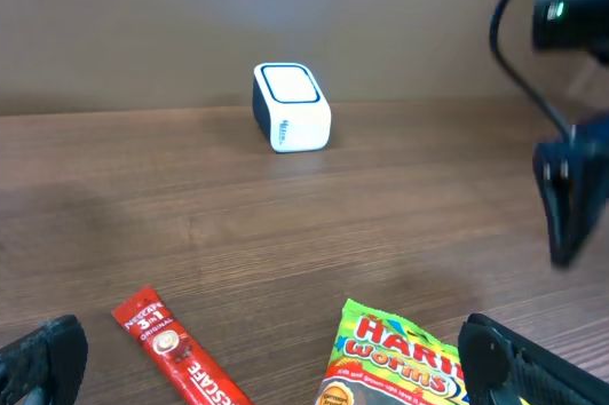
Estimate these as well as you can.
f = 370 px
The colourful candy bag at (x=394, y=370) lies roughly 17.9 cm from the fingertips.
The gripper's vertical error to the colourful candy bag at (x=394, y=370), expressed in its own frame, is 13.0 cm down.
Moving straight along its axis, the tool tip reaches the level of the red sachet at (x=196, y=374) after 9.7 cm.
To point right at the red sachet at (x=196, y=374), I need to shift 5.2 cm to the left and 13.5 cm down.
